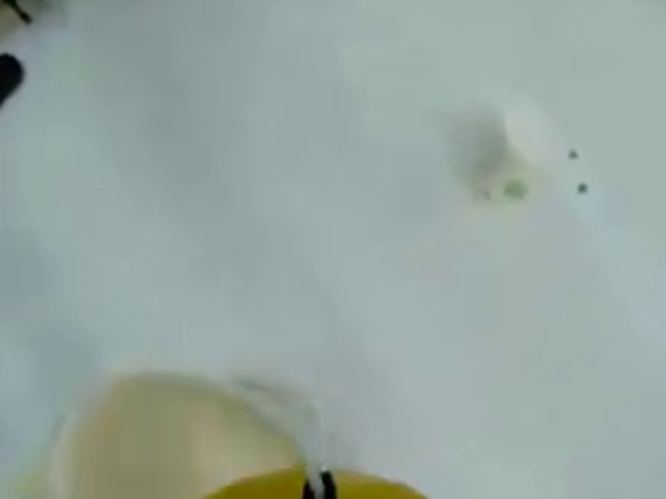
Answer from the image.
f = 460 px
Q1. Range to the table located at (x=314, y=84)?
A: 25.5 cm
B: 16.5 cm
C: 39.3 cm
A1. C

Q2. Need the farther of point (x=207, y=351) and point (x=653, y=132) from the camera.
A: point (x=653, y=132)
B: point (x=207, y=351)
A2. A

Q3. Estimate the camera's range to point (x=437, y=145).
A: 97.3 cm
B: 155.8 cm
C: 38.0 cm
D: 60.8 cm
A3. C

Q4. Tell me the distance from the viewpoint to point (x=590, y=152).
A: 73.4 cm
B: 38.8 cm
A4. B

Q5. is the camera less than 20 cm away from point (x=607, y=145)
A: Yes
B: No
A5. B

